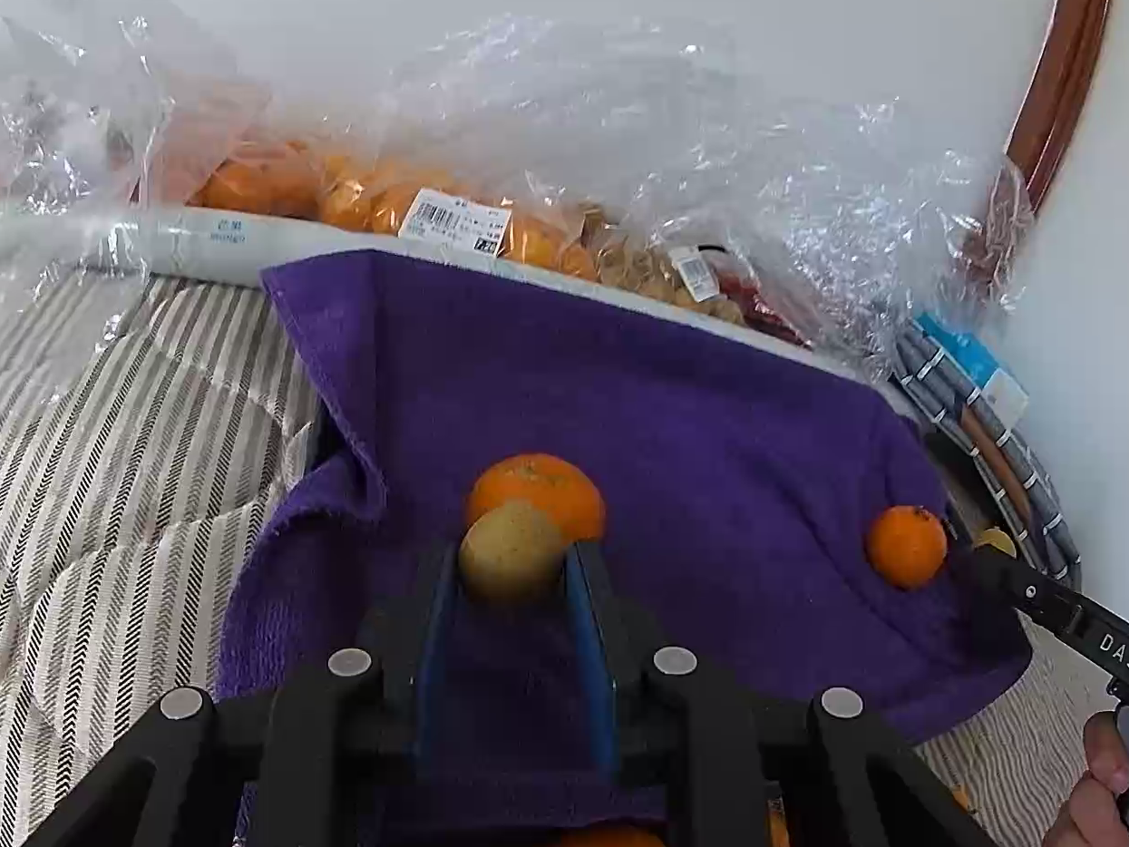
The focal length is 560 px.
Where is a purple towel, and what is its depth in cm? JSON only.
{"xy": [655, 420], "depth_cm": 25.3}
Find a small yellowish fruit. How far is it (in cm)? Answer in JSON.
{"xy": [511, 551], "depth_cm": 11.2}
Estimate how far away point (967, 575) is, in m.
0.219
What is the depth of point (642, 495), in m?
0.215
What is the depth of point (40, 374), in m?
0.161
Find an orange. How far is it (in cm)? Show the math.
Position in the image: (550, 488)
Edges: (475, 481), (606, 510)
Size in the image = √((606 − 475)² + (510 − 481)²) = 134 px
Real size ≈ 4.0 cm
Distance from the camera = focal length × real size / size in the image = 560 × 4.0 / 134 = 16.7 cm
